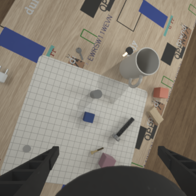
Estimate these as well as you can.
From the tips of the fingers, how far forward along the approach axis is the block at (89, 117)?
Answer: 29 cm forward.
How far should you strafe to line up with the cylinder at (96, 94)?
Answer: Roughly 2 cm to the left.
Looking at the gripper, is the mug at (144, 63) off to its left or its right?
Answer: Right.
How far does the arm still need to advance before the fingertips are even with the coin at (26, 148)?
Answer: The coin at (26, 148) is 25 cm ahead.
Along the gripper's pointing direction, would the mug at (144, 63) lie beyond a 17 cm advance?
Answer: Yep
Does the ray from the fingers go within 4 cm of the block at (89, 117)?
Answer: Nope
